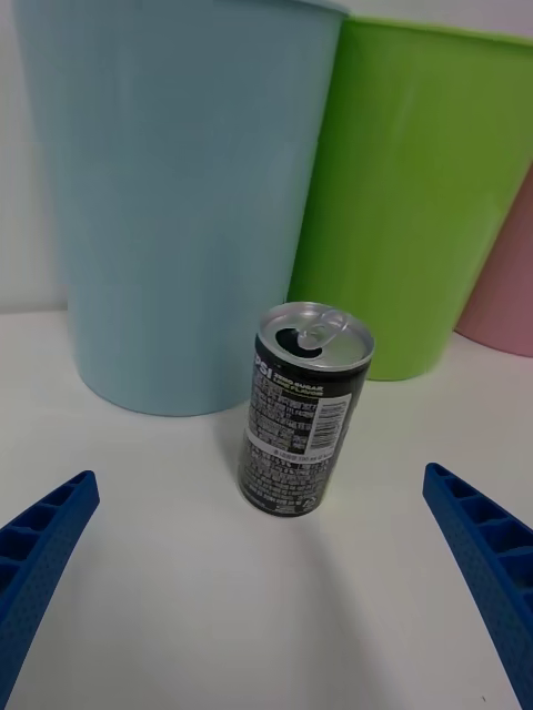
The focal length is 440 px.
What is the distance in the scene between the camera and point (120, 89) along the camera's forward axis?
0.562 feet

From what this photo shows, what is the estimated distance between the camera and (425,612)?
197mm

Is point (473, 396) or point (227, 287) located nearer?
point (227, 287)

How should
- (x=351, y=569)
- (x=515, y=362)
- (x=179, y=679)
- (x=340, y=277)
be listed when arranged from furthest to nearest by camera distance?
(x=515, y=362), (x=340, y=277), (x=351, y=569), (x=179, y=679)

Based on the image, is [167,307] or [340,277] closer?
[167,307]

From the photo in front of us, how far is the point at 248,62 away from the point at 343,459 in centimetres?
21.5

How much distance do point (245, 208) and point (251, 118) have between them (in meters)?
0.040

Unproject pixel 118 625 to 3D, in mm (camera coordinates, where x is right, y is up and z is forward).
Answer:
(-60, -110, 178)

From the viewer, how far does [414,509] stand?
246mm

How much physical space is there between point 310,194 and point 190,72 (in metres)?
0.131

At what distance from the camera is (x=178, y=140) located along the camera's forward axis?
0.183 m

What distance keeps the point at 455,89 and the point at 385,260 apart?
98mm

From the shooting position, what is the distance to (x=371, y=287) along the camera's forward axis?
0.969 ft

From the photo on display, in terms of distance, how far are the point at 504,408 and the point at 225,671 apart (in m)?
0.277

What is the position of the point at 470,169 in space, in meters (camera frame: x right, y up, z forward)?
(0.118, 0.108, 0.248)

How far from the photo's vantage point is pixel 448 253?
281 millimetres

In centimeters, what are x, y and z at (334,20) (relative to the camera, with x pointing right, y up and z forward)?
(3.1, 14.9, 19.1)

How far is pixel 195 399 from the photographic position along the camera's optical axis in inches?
11.00

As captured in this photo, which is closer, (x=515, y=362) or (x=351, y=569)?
(x=351, y=569)

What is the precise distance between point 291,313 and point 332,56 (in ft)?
0.416

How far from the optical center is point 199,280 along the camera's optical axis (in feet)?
0.746

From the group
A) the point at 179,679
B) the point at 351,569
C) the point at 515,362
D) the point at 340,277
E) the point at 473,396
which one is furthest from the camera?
the point at 515,362

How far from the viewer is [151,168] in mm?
190
